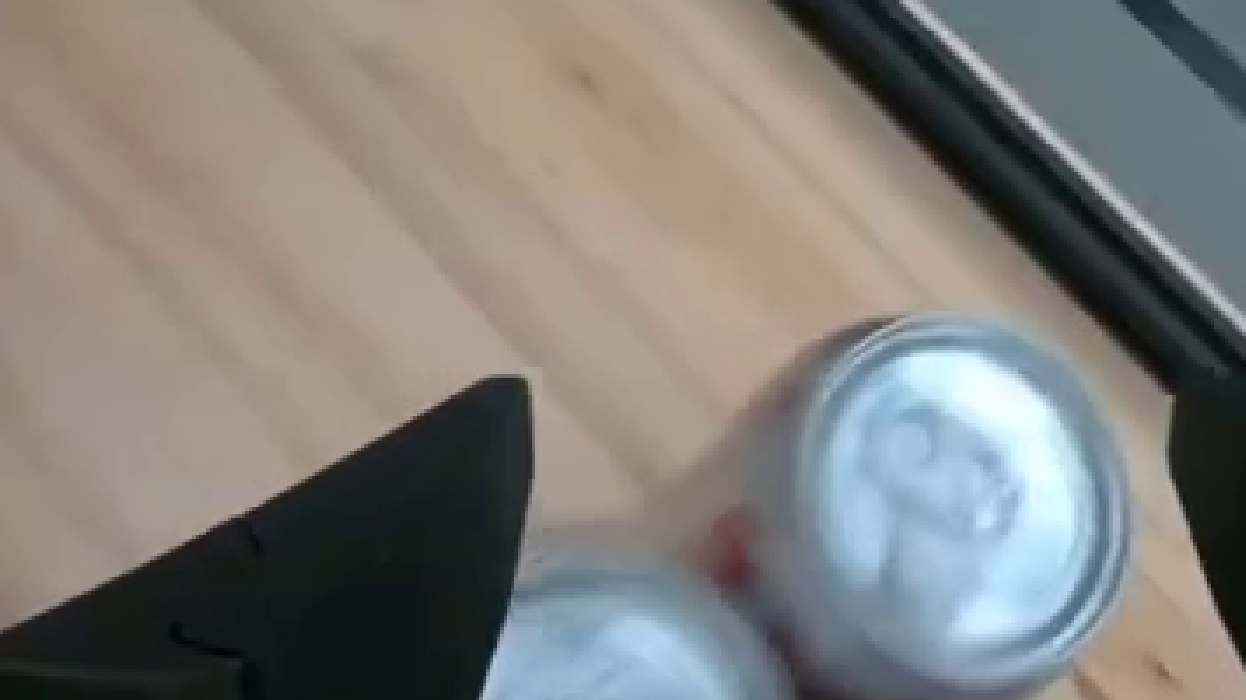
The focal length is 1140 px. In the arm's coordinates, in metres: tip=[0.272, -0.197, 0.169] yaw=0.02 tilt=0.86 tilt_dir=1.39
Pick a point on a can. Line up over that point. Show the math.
Can: at (918, 498)
Spot straight below the gripper: (727, 548)
Gap right in the picture ≈ 0.027 m
Gap up in the picture ≈ 0.007 m
Picture right, in the arm's axes = (cos(yaw), sin(yaw)) = (cos(0.02), sin(0.02)) = (1.000, 0.020)
Picture up, in the arm's axes = (-sin(yaw), cos(yaw)) = (-0.020, 1.000)
Move = gap right × picture right + gap up × picture up = 0.027 × (1.000, 0.020) + 0.007 × (-0.020, 1.000) = (0.027, 0.008) m
Target = tip + move = (0.272, -0.197) + (0.027, 0.008) = (0.299, -0.189) m
Length of the move = √(0.027² + 0.008²) = 0.028 m
Lined up before moving (within 0.02 m)? 0.028 ≥ 0.02, so no
